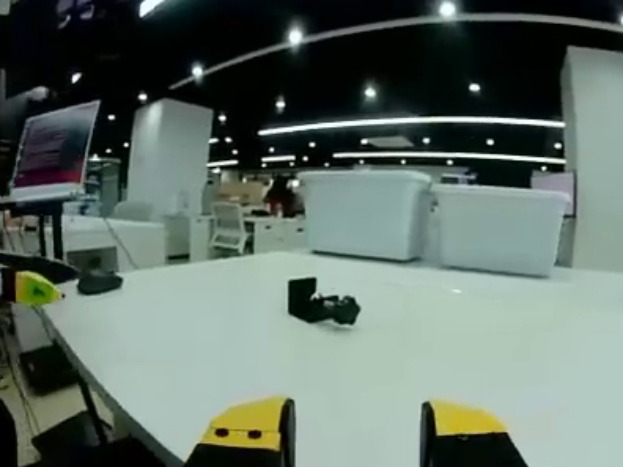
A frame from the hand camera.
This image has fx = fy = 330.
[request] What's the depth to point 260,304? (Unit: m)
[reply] 0.512
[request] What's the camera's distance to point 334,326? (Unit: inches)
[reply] 16.6
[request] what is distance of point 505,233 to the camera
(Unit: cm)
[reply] 78.9
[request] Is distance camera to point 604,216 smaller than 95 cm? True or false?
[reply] false
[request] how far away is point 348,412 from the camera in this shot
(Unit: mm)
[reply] 224
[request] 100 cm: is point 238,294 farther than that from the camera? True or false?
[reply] false
